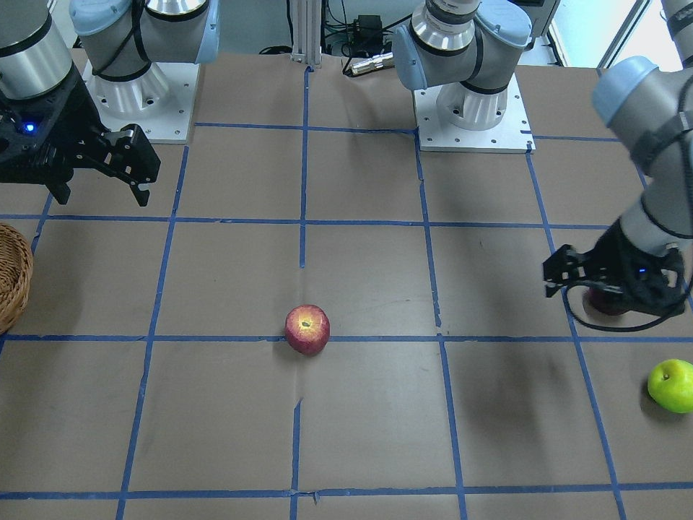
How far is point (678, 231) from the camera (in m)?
0.52
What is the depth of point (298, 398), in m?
0.80
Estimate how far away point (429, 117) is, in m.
1.10
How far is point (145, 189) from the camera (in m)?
0.55
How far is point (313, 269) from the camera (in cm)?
92.0
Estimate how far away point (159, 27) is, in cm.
89.8
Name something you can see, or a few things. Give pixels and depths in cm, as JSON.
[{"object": "green apple", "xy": [678, 386], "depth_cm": 76.8}, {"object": "aluminium frame post", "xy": [304, 15], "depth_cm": 109.0}]
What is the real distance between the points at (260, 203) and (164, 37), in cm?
34.2
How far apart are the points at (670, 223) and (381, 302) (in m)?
0.47
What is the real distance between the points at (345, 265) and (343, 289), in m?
0.06
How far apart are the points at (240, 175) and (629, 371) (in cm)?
80.0
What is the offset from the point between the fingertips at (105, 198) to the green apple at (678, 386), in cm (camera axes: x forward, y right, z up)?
19.1, 78.6, -26.2
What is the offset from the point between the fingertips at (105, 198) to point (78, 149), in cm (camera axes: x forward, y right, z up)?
-8.6, 1.4, 3.6
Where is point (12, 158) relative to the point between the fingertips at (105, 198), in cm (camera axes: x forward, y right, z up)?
-17.9, 1.1, 0.8
